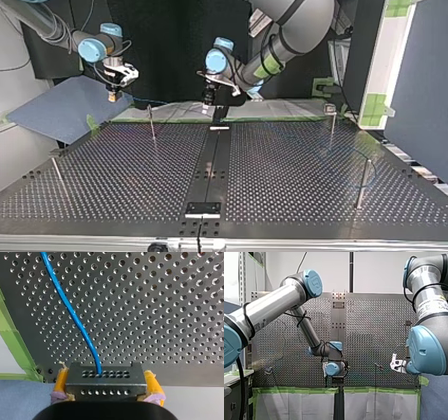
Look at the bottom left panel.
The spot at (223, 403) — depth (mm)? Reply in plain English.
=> The distance between the lens and the spot at (223, 403) is 461 mm.
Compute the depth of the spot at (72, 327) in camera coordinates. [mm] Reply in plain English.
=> The spot at (72, 327) appears at a camera distance of 398 mm.
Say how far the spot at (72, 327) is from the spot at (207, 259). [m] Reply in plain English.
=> The segment joining the spot at (72, 327) and the spot at (207, 259) has a length of 0.233 m.
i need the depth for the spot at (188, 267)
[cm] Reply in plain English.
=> Seen from the camera, the spot at (188, 267) lies at a depth of 30.1 cm.
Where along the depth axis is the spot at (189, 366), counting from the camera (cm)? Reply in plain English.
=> The spot at (189, 366) is at a depth of 41.0 cm.
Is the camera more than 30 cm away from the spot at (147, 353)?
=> Yes.
